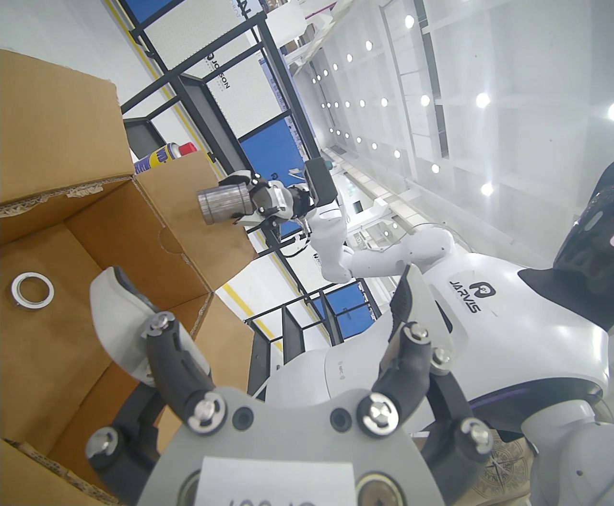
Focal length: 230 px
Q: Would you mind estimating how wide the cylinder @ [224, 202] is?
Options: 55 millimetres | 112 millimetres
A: 55 millimetres
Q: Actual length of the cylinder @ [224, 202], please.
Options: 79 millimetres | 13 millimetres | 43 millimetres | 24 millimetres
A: 79 millimetres
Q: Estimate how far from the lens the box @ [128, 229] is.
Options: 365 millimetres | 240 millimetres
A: 365 millimetres
